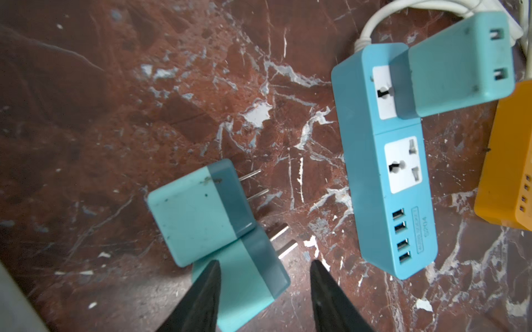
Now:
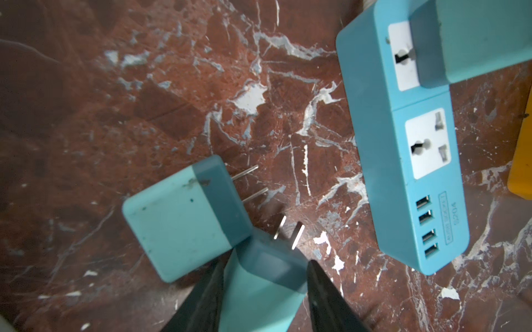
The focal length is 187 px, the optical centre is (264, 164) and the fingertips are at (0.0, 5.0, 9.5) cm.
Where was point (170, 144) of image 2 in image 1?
[187, 146]
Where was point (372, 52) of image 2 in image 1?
[359, 86]
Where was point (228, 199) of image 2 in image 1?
[236, 196]
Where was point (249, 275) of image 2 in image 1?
[249, 264]
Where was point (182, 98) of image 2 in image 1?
[201, 108]
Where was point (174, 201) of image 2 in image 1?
[191, 195]
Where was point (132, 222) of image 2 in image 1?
[154, 211]
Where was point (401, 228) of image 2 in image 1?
[379, 236]
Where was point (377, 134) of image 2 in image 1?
[362, 153]
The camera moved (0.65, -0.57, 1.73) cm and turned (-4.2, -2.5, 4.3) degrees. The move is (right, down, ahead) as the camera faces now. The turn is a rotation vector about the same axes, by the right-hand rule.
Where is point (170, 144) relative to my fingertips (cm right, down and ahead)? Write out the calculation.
In image 1: (187, 146)
Lens distortion: small
Without the rotation = (187, 146) rotated by (4.2, 2.5, -4.3) degrees = (194, 138)
Parallax in x = 194 − 170 = 24 px
Pixels from centre = 194 − 264 = -70 px
Depth = (focal length × move right − pixels from centre × move ahead) ÷ parallax = (187 × 0.65 − (-70) × 1.73) ÷ 24 = (121.55 − (-121.1)) ÷ 24 = 242.65 ÷ 24 = 10.1 cm
Right of the camera = (x − centre x) × depth ÷ focal length = (170 − 264) × 10.1 ÷ 187 = -5.1 cm
Down from the camera = (y − centre y) × depth ÷ focal length = (144 − 164) × 10.1 ÷ 187 = -1.1 cm
From the fingertips = (right, down, depth) − fingertips = (-5.1, -1.1, 10.1) − (0.0, 5.0, 9.5) = (-5.1, -6.1, 0.6) cm
Between the fingers? no
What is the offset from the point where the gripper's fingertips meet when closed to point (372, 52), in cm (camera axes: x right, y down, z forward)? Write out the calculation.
In image 1: (359, 86)
Lens distortion: small
Without the rotation = (359, 86) rotated by (4.2, 2.5, -4.3) degrees = (366, 60)
Parallax in y = 60 − 52 = 8 px, too small to triangulate
Depth by eye ≈ 10.5 cm
Right of the camera ≈ 6.0 cm
Down from the camera ≈ -5.9 cm
From the fingertips = (right, down, depth) − fingertips = (6.0, -5.9, 10.5) − (0.0, 5.0, 9.5) = (6.0, -10.9, 1.0) cm
Between the fingers? no
